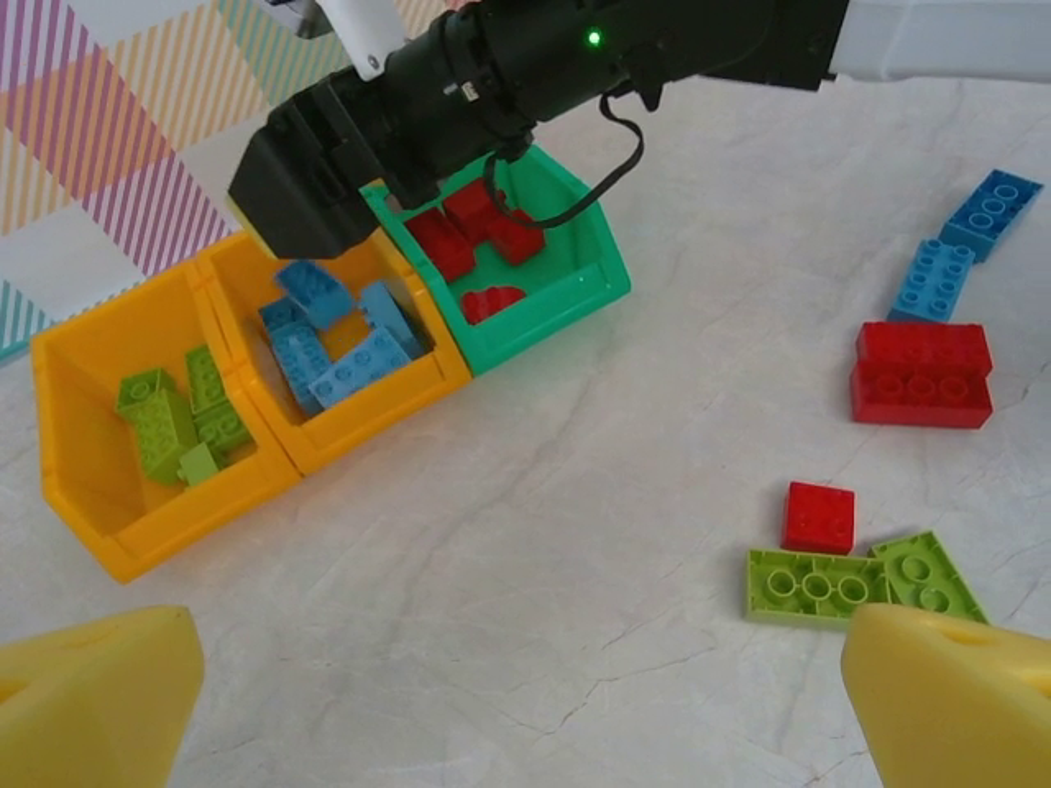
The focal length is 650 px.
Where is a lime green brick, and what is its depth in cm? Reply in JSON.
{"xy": [166, 434], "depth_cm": 41.6}
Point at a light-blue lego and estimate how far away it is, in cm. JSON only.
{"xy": [997, 204], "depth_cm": 41.4}
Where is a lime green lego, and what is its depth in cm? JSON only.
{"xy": [797, 590], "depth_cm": 31.1}
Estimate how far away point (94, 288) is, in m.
0.574
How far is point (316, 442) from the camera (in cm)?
38.9
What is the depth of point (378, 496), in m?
0.404
